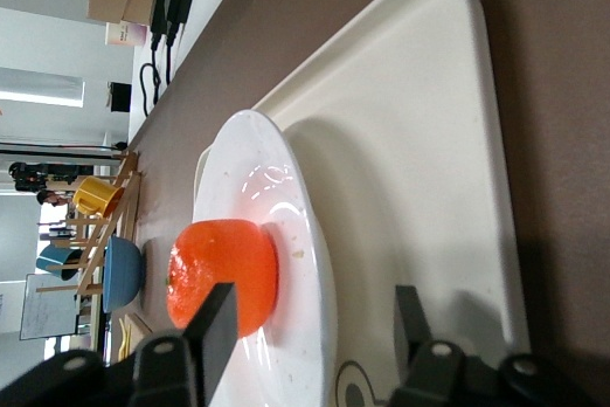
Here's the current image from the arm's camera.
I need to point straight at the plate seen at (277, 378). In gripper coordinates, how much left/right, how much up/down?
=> Aligning the claw with the plate seen at (277, 378) in the gripper frame takes 3.0 centimetres left and 9.4 centimetres down.
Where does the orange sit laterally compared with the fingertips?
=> Taken left-right from the claw, the orange is located 6.1 centimetres left.
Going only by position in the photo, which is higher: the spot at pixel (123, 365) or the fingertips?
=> The fingertips are higher in the photo.
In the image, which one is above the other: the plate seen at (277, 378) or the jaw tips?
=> In the image, the jaw tips are above the plate seen at (277, 378).
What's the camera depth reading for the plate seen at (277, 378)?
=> The distance from the camera to the plate seen at (277, 378) is 27.1 centimetres.
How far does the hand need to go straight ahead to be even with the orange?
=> Moving straight along its axis, the tool tip reaches the level of the orange after 8.6 centimetres.
